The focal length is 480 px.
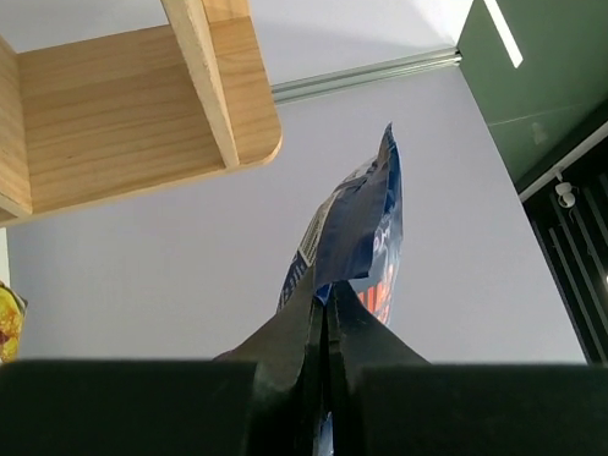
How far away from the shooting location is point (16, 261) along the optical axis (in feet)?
2.999

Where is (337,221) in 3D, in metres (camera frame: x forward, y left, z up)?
(0.149, -0.010, 0.002)

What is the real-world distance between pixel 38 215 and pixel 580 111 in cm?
209.2

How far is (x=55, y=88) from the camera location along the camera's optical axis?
54.0 cm

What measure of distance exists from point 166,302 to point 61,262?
0.707 ft

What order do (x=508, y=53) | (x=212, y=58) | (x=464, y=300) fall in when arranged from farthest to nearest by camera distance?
(x=508, y=53), (x=464, y=300), (x=212, y=58)

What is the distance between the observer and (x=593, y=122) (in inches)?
76.20

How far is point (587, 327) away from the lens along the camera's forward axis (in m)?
2.510

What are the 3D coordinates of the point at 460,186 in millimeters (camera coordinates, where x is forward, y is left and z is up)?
(929, -312, 83)

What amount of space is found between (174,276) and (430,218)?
0.496 metres

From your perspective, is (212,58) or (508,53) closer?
(212,58)

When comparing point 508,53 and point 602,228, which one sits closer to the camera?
point 508,53

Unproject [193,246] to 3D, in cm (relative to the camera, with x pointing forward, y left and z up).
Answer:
(91.7, 20.7, -3.4)

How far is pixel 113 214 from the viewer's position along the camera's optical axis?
94.0cm

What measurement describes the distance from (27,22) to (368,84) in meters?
0.616

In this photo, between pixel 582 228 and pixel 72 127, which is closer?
pixel 72 127

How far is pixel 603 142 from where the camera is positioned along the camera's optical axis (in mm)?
1996

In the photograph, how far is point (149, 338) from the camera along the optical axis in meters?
0.869

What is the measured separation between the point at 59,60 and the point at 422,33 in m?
0.665

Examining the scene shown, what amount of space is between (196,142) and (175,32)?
0.693 ft

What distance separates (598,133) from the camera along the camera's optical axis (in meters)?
1.937

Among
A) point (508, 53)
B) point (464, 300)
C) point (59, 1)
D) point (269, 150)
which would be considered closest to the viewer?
point (269, 150)

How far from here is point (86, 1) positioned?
702 mm
